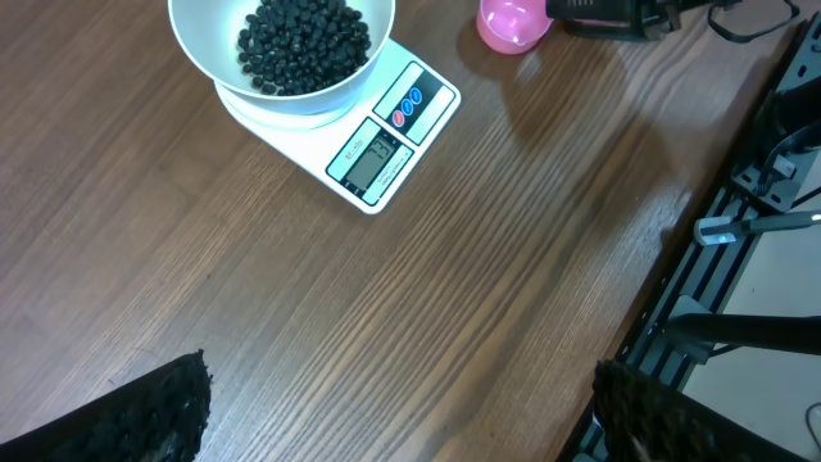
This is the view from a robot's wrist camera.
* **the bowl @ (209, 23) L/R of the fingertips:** Left.
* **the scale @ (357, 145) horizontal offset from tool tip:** 2 inches left.
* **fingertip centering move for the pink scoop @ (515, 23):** 4 inches right, 3 inches up.
